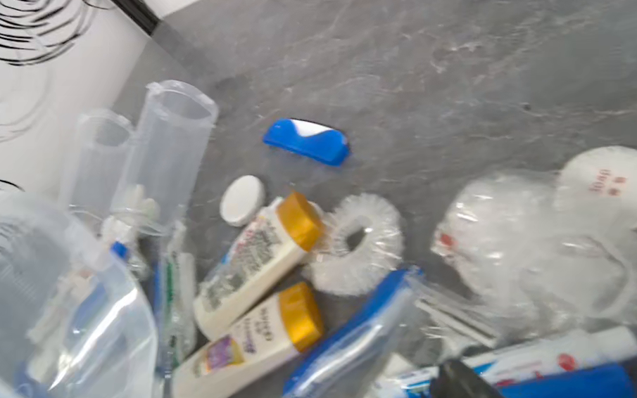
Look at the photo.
Q: Which sits closer to the camera, pixel [128, 314] or pixel [391, 34], in this frame?
A) pixel [128, 314] B) pixel [391, 34]
A: A)
Q: distance camera pixel [361, 167]
A) 10.4 cm B) 38.0 cm C) 24.7 cm D) 16.0 cm
A: B)
Q: nearer the camera? pixel [18, 53] or pixel [253, 100]
A) pixel [18, 53] B) pixel [253, 100]
A: B)
Q: What distance separates pixel [309, 113] from the camera?
A) 73.3 cm B) 44.6 cm
A: B)
Q: Report the depth value at pixel [379, 281].
A) 152.1 cm B) 32.1 cm C) 69.9 cm
A: B)
